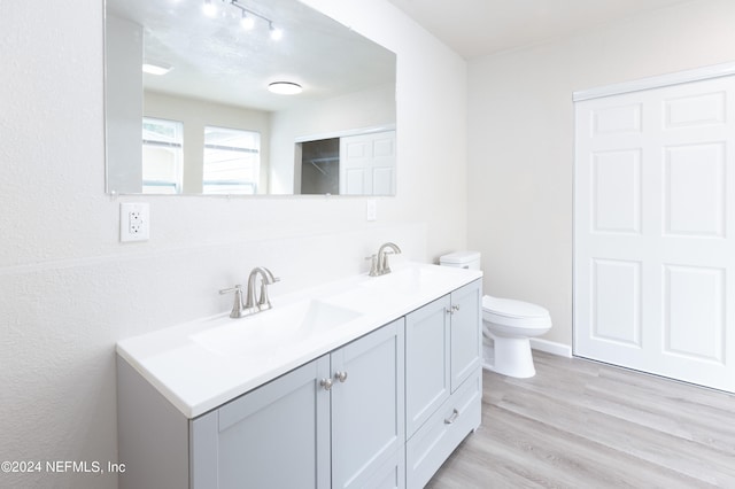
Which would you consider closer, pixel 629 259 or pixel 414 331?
pixel 414 331

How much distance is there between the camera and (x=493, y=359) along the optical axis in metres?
2.77

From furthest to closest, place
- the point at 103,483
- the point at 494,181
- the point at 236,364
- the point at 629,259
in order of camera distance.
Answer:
the point at 494,181 > the point at 629,259 > the point at 103,483 > the point at 236,364

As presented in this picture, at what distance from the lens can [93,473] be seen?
1.06m

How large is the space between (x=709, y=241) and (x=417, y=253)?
1.80 metres

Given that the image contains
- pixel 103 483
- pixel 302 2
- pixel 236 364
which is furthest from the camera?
pixel 302 2

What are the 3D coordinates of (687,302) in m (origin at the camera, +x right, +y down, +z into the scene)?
(2.06, 0.37, 2.41)

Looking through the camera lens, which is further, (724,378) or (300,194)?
(724,378)

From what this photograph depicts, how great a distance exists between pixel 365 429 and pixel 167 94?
1.28 m

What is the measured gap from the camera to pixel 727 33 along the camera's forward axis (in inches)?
86.2

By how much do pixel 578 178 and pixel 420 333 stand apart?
79.4 inches

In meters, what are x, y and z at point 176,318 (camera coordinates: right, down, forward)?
(-0.62, 0.24, 1.21)

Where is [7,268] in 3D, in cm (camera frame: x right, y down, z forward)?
(-88, 6, 91)

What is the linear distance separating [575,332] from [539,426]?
3.62ft

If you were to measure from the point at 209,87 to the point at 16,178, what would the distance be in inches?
26.2

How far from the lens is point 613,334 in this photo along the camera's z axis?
2.69m

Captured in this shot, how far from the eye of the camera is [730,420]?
2039 mm

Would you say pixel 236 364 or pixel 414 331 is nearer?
pixel 236 364

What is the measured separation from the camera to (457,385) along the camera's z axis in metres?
1.77

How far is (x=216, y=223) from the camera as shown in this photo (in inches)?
54.3

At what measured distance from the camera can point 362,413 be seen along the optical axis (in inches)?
46.7

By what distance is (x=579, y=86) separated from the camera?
269 cm

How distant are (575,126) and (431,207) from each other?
121 centimetres
